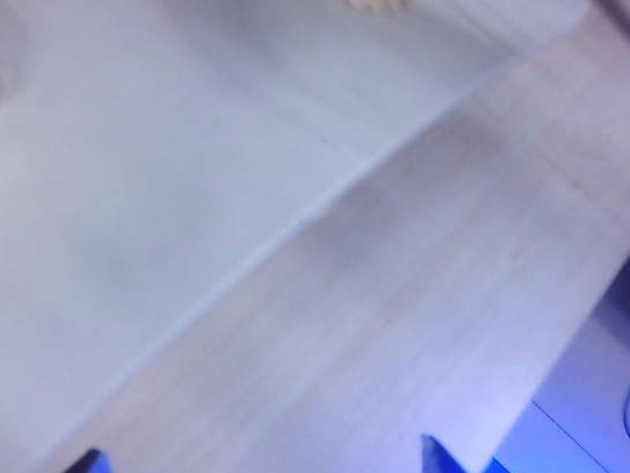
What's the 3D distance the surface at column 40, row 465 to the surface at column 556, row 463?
1.095 metres
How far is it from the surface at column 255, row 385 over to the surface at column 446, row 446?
0.107 metres
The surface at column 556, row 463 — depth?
1.046 metres
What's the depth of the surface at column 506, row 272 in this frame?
0.332 metres
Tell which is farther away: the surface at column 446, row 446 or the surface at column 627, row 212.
The surface at column 627, row 212
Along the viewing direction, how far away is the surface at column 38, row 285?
0.219 metres
